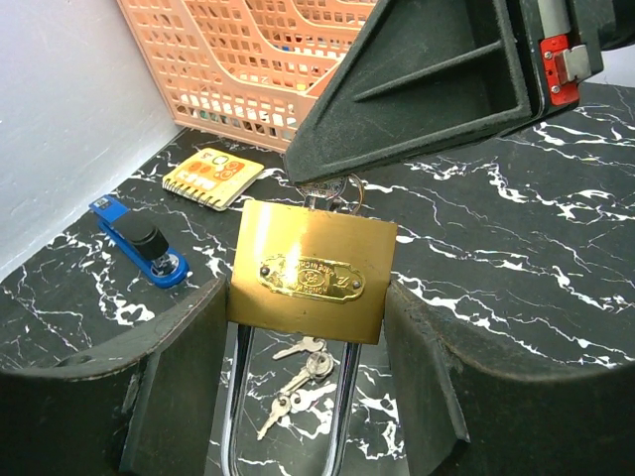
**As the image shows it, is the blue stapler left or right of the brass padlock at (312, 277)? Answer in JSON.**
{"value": "left"}

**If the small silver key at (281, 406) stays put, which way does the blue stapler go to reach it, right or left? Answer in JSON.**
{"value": "right"}

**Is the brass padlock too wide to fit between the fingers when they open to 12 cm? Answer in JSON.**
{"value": false}

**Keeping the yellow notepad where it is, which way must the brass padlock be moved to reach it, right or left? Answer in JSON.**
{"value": "left"}

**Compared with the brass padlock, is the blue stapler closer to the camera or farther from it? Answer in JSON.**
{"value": "farther"}

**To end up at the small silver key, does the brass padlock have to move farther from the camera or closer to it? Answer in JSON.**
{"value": "farther"}

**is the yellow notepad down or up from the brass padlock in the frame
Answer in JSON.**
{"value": "up"}

